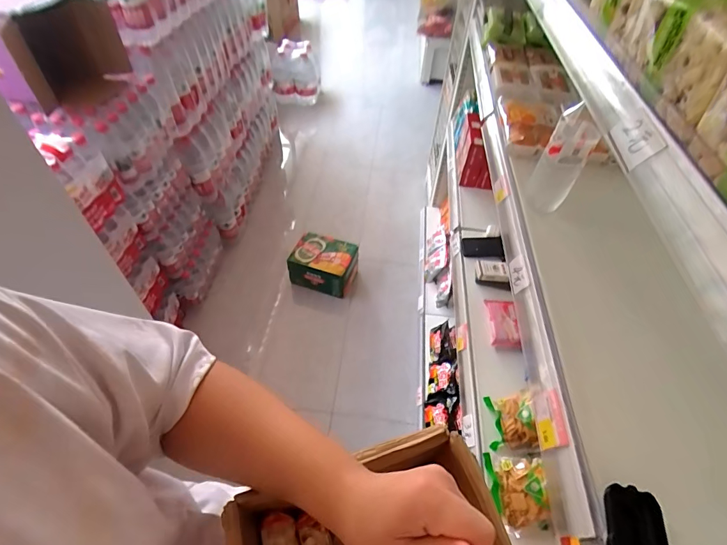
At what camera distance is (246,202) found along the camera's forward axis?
2.04 meters

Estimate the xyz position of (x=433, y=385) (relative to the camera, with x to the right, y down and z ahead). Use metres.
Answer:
(0.248, 0.400, 1.387)

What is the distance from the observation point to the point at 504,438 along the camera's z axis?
2.696 feet

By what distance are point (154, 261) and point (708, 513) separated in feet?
5.29

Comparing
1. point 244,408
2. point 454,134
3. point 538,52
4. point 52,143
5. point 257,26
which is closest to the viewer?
point 244,408

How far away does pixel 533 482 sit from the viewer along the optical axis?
28.65 inches

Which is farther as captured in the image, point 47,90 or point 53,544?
point 47,90

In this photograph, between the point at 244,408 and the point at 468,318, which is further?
the point at 468,318

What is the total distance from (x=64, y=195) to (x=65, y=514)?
91.4 centimetres

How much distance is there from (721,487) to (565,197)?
50.9 centimetres

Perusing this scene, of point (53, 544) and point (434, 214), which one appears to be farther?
point (434, 214)

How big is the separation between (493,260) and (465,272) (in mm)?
85

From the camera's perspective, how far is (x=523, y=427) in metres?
0.81

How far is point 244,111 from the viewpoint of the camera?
1.96 meters

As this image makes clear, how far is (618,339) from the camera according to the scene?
69.3 centimetres

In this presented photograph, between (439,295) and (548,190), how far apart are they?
96.7 centimetres

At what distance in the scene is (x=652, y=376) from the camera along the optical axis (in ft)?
2.20

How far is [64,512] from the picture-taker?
0.702 feet

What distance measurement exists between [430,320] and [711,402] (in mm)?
1017

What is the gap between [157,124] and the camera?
124.8 cm

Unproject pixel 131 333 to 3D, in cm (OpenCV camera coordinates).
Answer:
(-21.8, 5.7, 36.7)

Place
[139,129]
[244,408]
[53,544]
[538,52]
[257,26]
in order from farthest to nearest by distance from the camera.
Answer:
[257,26]
[139,129]
[538,52]
[244,408]
[53,544]

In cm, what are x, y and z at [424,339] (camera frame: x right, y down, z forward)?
(24.5, 27.1, 157.0)
